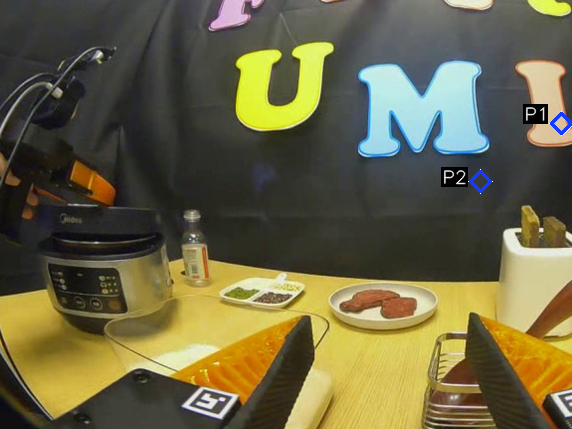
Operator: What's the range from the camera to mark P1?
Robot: About 58.0 cm.
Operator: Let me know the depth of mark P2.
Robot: About 69.2 cm.
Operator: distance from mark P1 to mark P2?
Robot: About 32.0 cm.
